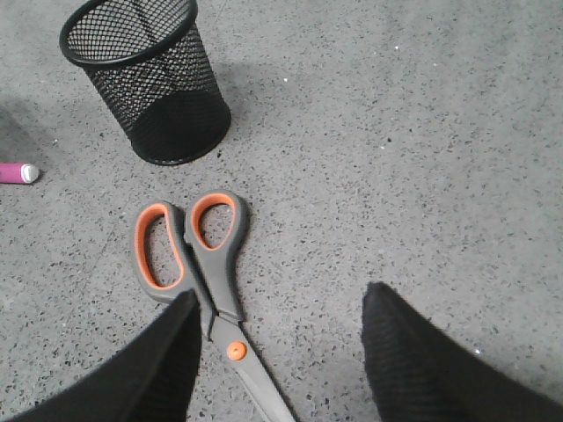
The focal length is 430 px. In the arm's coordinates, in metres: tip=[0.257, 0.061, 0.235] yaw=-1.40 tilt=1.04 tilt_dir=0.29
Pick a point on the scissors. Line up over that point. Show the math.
Scissors: pixel (201, 264)
Going straight down, the gripper lands at: (340, 416)
Offset right in the image ≈ -0.073 m
Offset up in the image ≈ 0.086 m
Image right, in the arm's axes = (cos(yaw), sin(yaw)) = (cos(-1.40), sin(-1.40)) = (0.170, -0.985)
Image up, in the arm's axes = (-sin(yaw), cos(yaw)) = (0.985, 0.170)
Move = offset right * image right + offset up * image up = -0.073 * (0.170, -0.985) + 0.086 * (0.985, 0.170) = (0.072, 0.087) m
Target = tip + move = (0.257, 0.061) + (0.072, 0.087) = (0.329, 0.148) m
Length of the move = sqrt(0.072^2 + 0.087^2) = 0.113 m
Already lined up (within 0.02 m)? 0.113 >= 0.02, so no
